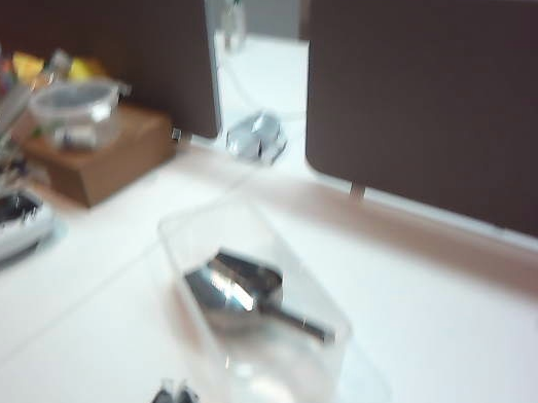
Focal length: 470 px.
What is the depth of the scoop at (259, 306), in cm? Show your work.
True size: about 8.1 cm
Endpoints: (252, 327), (274, 269)
Size in pixels = sqrt((274 - 252)^2 + (327 - 269)^2) = 62 px
Depth = focal length * true size / size in pixels = 470 * 8.1 / 62 = 61.4 cm
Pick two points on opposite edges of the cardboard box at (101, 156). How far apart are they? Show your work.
True size: about 25.5 cm
Endpoints: (45, 177), (171, 131)
Size in pixels = sqrt((171 - 45)^2 + (177 - 131)^2) = 134 px
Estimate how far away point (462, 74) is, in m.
0.580
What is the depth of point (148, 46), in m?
0.905
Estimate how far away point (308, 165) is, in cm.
83.6
